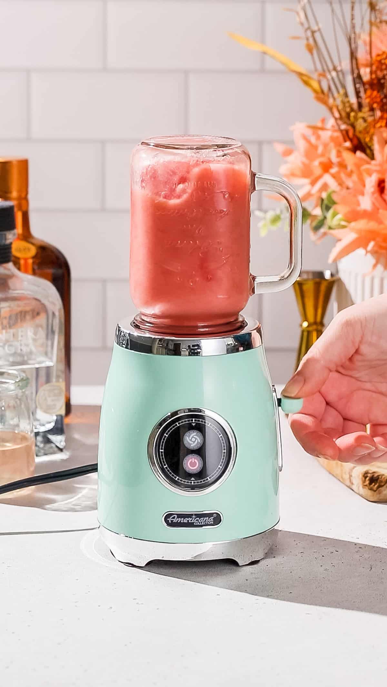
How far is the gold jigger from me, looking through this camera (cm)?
That's 123.9 centimeters.
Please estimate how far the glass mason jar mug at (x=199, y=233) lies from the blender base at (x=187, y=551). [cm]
About 20.8 centimeters apart.
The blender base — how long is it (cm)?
I'd say 10.9 centimeters.
